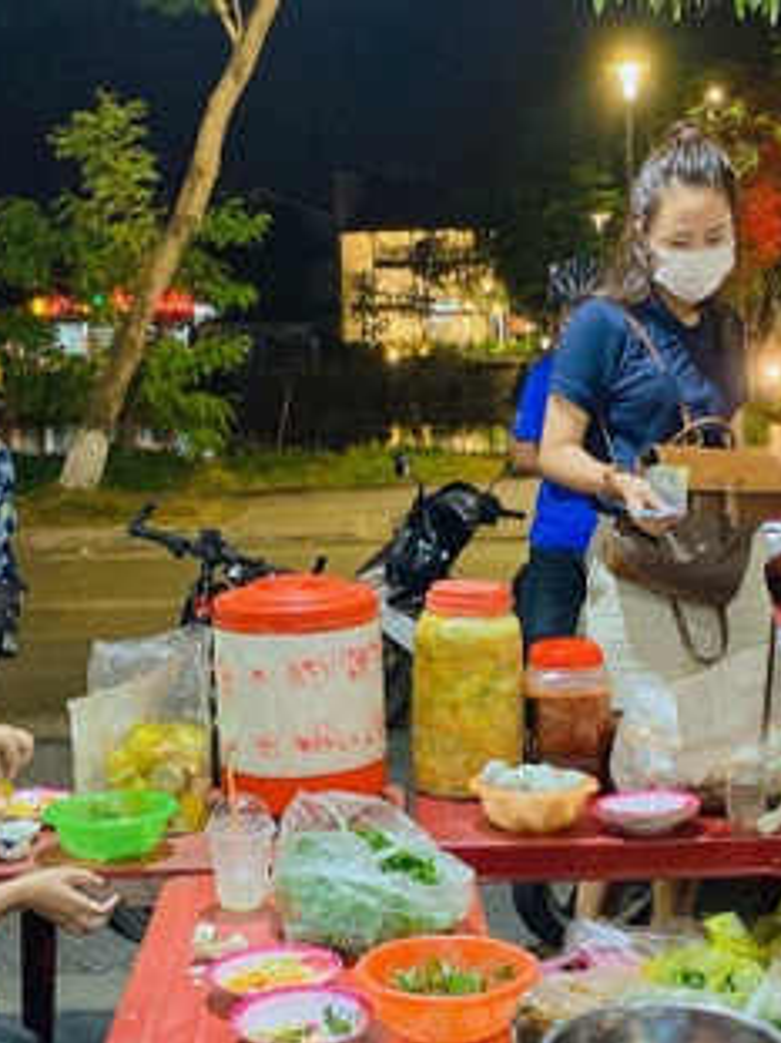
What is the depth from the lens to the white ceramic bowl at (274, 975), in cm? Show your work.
Edge pixels: (206, 981), (340, 957)
Physical size across the line of sight ≈ 22.3 cm
Size in the image = sqrt((340 - 206)^2 + (981 - 957)^2) = 136 px
Focal length ≈ 1700 px
Distance = focal length * physical size / size in the image = 1700 * 22.3 / 136 = 278.8 cm
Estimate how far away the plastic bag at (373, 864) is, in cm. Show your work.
Edge pixels: (272, 875), (474, 875)
Physical size across the line of sight ≈ 35.1 cm
Size in the image = 474 - 272 = 202 px
Distance = focal length * physical size / size in the image = 1700 * 35.1 / 202 = 295.4 cm
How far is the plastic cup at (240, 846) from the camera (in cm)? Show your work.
Edge pixels: (241, 793), (232, 912)
Physical size across the line of sight ≈ 21.6 cm
Size in the image = sqrt((241 - 232)^2 + (912 - 793)^2) = 119 px
Distance = focal length * physical size / size in the image = 1700 * 21.6 / 119 = 308.6 cm
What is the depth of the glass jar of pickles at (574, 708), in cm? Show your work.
Edge pixels: (582, 636), (595, 778)
Physical size across the line of sight ≈ 30.6 cm
Size in the image = sqrt((595 - 582)^2 + (778 - 636)^2) = 143 px
Distance = focal length * physical size / size in the image = 1700 * 30.6 / 143 = 363.8 cm
